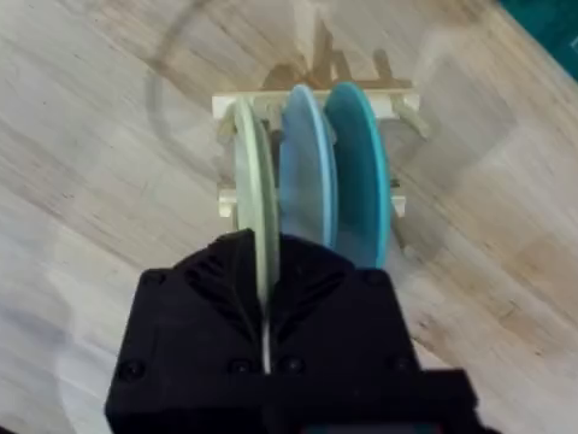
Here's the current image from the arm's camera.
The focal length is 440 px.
- the spot at <577, 98> to the spot at <369, 77> straight line (cm): 13.2
- the spot at <348, 44> camera range (cm): 26.6
- viewer distance to the spot at <529, 147> (cm): 30.0
- the spot at <577, 98> distance to camera (cm): 28.7
- excess range of the spot at <484, 238> relative to the spot at <369, 77> (cm): 5.6
- the spot at <573, 78> camera distance (cm): 28.0
- the spot at <454, 299> camera range (cm): 35.7
